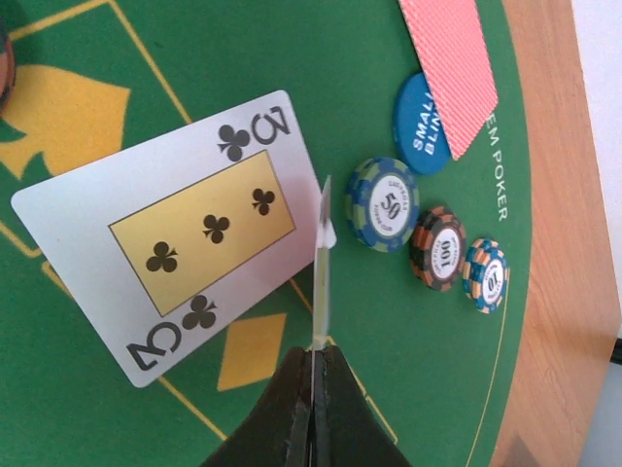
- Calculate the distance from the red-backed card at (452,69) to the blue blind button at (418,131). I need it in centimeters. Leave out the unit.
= 4
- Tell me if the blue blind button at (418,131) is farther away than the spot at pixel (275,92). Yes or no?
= Yes.
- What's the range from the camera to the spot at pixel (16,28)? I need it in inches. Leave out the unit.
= 3
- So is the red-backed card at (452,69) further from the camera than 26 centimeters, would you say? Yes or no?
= No.
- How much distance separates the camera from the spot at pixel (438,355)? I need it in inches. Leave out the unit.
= 9
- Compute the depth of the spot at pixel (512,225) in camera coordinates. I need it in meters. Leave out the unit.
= 0.27
